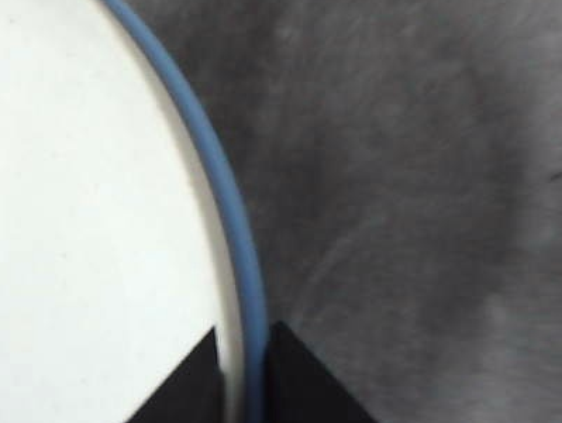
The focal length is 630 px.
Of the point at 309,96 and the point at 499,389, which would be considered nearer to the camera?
the point at 499,389

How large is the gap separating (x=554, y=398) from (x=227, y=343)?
0.374 ft

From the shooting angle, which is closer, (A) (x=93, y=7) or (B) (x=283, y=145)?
(A) (x=93, y=7)

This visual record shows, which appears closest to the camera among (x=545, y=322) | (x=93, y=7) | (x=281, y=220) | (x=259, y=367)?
(x=259, y=367)

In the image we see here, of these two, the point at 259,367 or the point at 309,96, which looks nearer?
the point at 259,367

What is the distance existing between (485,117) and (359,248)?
2.26 inches

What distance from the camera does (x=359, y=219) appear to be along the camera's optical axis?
21.4cm

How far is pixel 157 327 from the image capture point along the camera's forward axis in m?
0.14

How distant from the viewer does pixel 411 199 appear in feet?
0.68

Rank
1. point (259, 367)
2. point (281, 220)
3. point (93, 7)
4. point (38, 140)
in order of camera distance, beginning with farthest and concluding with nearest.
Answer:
point (281, 220) → point (38, 140) → point (93, 7) → point (259, 367)

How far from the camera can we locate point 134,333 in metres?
0.14

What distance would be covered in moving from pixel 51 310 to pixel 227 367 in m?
0.07

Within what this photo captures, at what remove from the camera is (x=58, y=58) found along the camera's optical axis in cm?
14.7

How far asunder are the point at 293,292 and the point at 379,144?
2.29 inches

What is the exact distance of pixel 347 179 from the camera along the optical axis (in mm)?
219

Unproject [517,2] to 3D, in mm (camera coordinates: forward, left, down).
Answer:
(208, -76, -67)

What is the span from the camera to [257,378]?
10.8cm

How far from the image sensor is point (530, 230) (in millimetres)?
192

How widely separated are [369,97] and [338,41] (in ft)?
0.09

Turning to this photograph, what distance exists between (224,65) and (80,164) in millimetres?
116

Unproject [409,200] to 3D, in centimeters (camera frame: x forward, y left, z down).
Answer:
(20.8, -4.1, -0.3)

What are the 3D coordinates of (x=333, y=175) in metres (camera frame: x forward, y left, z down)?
(0.221, -0.018, -0.013)

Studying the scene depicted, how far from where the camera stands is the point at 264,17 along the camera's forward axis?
248 mm
